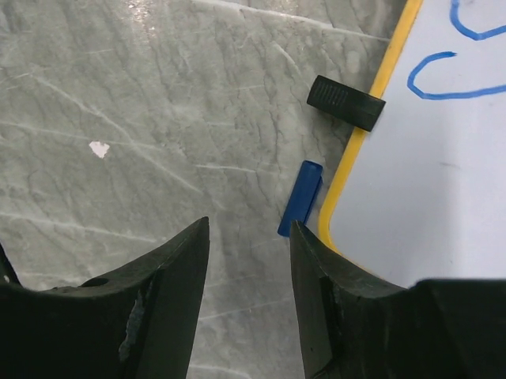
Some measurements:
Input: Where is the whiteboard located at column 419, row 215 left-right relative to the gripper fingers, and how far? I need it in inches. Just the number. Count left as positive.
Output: -2.8
